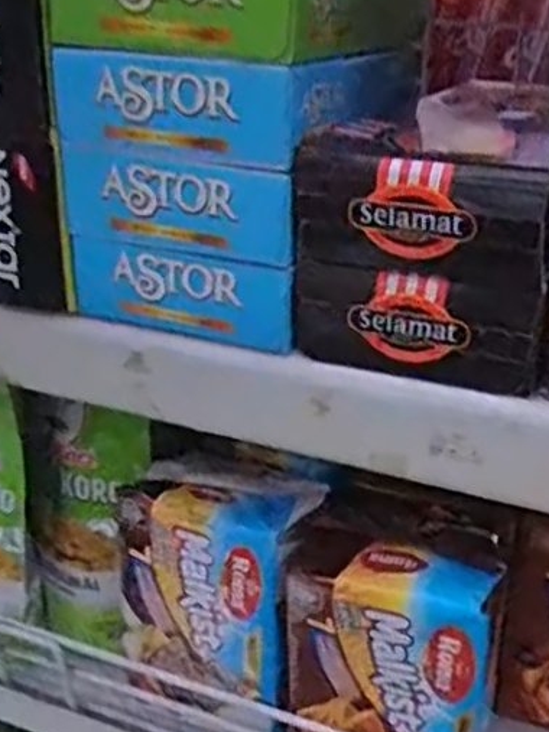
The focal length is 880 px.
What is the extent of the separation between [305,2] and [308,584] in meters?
0.20

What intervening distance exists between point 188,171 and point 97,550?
0.702ft

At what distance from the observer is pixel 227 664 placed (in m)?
0.37

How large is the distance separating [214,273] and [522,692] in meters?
0.24

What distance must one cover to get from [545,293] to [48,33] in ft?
0.58

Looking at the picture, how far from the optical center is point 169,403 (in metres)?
0.32

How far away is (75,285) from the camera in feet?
1.06

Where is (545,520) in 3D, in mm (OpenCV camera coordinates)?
(114, 65, 365)

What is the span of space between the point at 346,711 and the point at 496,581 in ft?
0.28

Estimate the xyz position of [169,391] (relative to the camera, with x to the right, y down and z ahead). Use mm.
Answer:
(-38, 9, 316)

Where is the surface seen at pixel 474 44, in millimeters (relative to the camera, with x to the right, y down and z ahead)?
(160, -257, 708)

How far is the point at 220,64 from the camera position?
0.27 metres

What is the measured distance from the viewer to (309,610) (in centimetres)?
33.9

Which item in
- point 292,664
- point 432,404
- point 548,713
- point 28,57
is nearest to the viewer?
point 432,404

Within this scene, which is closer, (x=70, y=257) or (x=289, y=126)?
(x=289, y=126)

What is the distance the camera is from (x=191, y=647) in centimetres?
37.7

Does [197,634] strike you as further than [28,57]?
Yes

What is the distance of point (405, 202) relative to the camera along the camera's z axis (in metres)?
0.26

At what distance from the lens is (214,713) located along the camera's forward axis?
385mm

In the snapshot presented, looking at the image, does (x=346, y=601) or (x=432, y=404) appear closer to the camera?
(x=432, y=404)

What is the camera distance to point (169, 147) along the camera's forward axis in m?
0.28

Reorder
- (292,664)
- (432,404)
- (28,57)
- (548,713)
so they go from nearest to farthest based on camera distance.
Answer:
(432,404) < (28,57) < (292,664) < (548,713)

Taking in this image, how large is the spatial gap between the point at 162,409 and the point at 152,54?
0.12 metres
